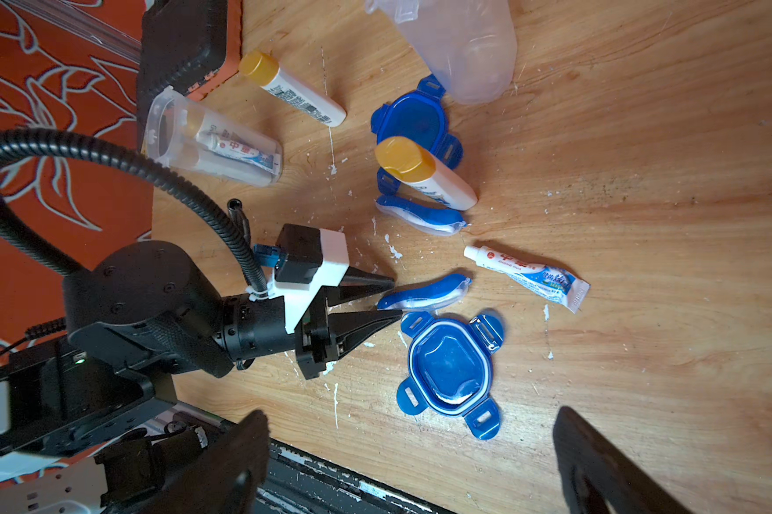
Q: Along the gripper's forward direction, how far do the fingertips have left to the yellow-capped white bottle located at 430,182?
A: 14.6 centimeters
Q: hand lined up w/ the yellow-capped white bottle located at 430,182 to within 1.8 centimeters? Yes or no?
A: no
